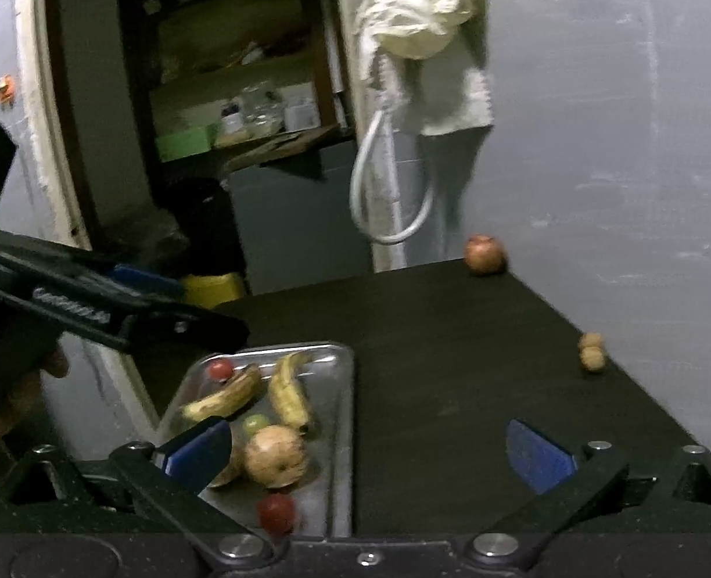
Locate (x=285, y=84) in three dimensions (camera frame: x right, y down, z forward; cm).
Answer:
(-35.4, -102.4, 198.9)

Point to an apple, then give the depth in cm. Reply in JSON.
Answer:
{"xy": [487, 255], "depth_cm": 64.3}

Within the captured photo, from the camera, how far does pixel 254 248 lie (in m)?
1.314

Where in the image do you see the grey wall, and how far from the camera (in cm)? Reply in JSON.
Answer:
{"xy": [655, 148], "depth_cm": 31.4}

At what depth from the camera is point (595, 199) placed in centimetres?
42.5

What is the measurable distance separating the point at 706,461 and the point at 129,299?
0.641ft

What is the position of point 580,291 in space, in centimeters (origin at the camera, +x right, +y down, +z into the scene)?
(27.7, 0.1, 48.7)

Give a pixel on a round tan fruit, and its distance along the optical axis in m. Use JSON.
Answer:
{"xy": [276, 456], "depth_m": 0.326}

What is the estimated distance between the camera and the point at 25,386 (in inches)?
6.93

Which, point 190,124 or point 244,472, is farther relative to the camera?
point 190,124

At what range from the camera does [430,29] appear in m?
0.541

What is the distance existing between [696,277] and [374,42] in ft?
1.874

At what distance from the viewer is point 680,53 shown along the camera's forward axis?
0.246m

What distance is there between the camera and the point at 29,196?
764 mm

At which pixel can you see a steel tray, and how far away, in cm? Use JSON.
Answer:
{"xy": [344, 421], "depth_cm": 39.5}

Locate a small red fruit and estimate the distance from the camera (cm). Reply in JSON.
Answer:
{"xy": [221, 370], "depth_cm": 48.6}

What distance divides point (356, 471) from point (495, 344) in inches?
9.34

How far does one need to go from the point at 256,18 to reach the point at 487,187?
1.739 meters

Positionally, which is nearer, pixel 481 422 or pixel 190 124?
pixel 481 422

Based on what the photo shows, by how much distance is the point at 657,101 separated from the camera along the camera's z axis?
0.963 ft

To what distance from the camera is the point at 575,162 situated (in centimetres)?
44.5

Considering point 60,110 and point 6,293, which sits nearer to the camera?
point 6,293
